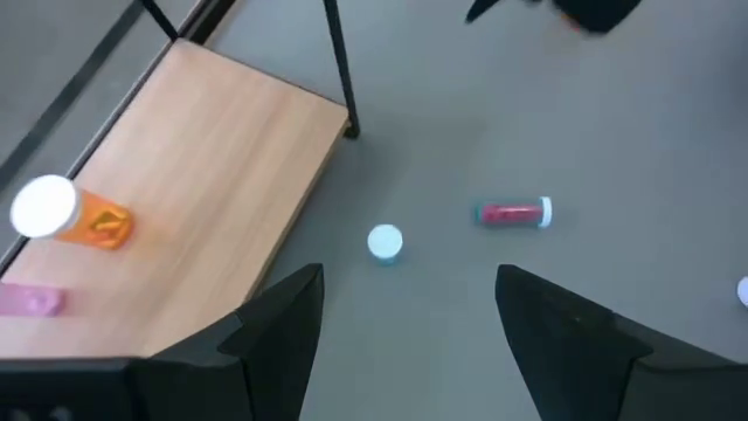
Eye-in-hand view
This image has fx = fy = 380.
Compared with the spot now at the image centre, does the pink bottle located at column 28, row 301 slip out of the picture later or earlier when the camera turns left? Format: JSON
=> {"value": "later"}
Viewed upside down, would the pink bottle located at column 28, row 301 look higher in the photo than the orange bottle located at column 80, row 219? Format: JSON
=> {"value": "yes"}
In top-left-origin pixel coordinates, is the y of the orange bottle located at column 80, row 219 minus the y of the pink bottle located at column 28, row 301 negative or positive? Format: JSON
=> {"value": "negative"}
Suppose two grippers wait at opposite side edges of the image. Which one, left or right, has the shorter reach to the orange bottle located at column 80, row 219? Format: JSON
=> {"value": "left"}
